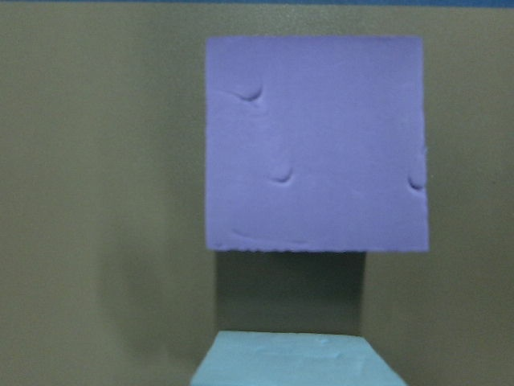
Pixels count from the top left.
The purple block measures 6.0cm across.
